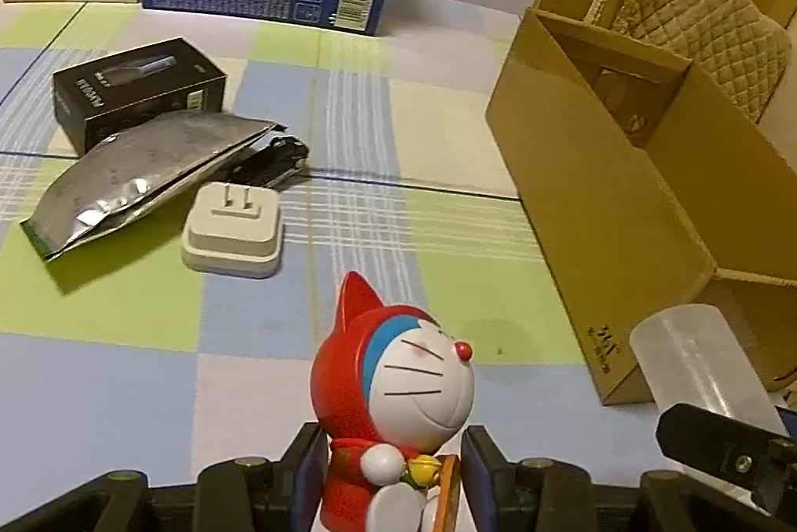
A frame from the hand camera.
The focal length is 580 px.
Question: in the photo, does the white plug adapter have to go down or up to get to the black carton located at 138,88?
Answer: up

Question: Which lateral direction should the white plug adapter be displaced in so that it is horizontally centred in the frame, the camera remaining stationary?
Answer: right

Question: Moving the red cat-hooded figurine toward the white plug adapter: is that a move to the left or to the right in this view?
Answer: left

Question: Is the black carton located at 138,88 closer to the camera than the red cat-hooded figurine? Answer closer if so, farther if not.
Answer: farther

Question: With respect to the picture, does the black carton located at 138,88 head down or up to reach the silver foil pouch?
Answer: down

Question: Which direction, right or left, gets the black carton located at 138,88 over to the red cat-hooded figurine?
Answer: right

